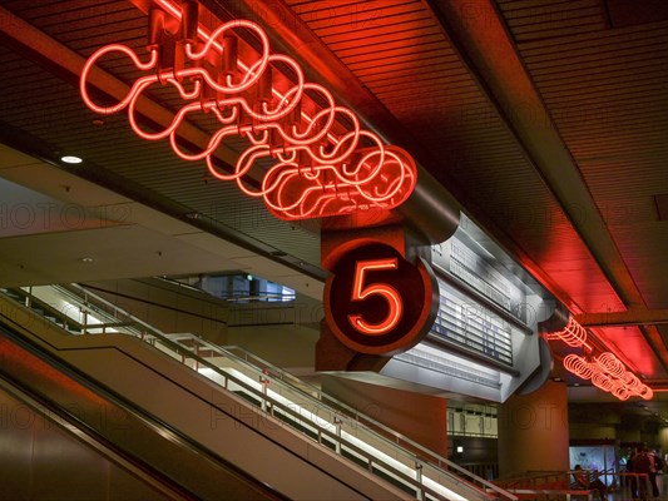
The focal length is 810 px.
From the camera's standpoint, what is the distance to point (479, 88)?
5.16 m

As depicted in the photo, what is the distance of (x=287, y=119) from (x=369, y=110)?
3.91ft

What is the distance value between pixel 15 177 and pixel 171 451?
3.50 m

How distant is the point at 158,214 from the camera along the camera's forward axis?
28.1ft

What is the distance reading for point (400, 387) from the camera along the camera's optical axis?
9.05 metres

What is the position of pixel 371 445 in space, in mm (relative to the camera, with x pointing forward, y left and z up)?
(12305, -573, -2971)

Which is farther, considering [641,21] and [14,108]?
[14,108]

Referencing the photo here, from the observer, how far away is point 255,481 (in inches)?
263

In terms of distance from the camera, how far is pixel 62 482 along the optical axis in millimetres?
6729

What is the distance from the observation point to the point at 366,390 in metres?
17.2

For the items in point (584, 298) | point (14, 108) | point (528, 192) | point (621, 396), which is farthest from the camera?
point (621, 396)

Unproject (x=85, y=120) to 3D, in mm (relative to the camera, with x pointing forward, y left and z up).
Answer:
(5917, 1819, 951)

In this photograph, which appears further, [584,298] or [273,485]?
[584,298]

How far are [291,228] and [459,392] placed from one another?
2935 mm

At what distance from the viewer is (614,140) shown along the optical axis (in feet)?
19.7

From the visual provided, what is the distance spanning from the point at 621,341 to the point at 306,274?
10346 mm

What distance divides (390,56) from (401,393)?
13.0 metres

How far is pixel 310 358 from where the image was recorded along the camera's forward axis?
1853 centimetres

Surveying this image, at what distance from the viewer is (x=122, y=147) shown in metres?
6.43

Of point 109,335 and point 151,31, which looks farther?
point 109,335

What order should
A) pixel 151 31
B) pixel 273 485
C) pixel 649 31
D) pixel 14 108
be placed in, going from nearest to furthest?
1. pixel 151 31
2. pixel 649 31
3. pixel 14 108
4. pixel 273 485

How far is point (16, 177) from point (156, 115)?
2.67 meters

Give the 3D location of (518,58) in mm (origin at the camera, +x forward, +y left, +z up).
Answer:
(4790, -1093, 1141)
